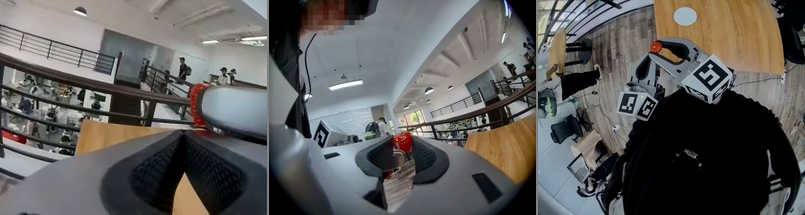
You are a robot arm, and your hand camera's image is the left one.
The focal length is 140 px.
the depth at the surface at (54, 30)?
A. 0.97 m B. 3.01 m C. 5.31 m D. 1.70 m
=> C. 5.31 m
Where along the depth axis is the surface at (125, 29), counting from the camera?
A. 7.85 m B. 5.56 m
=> B. 5.56 m
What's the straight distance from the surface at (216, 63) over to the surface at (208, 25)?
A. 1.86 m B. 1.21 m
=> A. 1.86 m
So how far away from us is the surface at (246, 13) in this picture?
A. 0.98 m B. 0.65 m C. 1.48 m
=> A. 0.98 m
